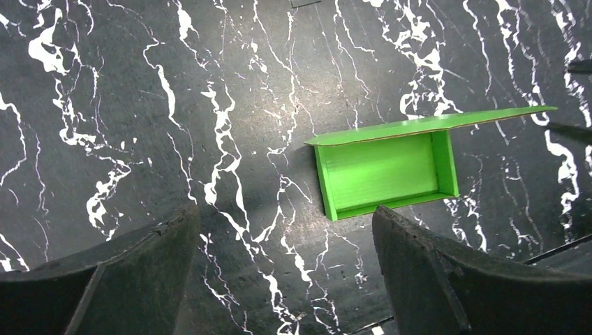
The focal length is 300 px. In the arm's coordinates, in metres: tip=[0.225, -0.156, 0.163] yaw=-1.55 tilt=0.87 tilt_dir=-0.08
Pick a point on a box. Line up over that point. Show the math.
Box: pixel (385, 163)
Where the gripper would land: (269, 186)
Error right in the picture: about 0.116 m
Error up in the picture: about 0.022 m
Picture right, in the arm's axes = (cos(yaw), sin(yaw)) = (cos(-1.55), sin(-1.55)) = (0.021, -1.000)
Picture up, in the arm's axes = (-sin(yaw), cos(yaw)) = (1.000, 0.021)
Move = error right * picture right + error up * picture up = 0.116 * (0.021, -1.000) + 0.022 * (1.000, 0.021) = (0.024, -0.116) m
Goal = tip + move = (0.225, -0.156) + (0.024, -0.116) = (0.249, -0.272) m
Length of the move = sqrt(0.024^2 + (-0.116)^2) = 0.118 m
Lined up already (within 0.02 m)? 0.118 >= 0.02, so no
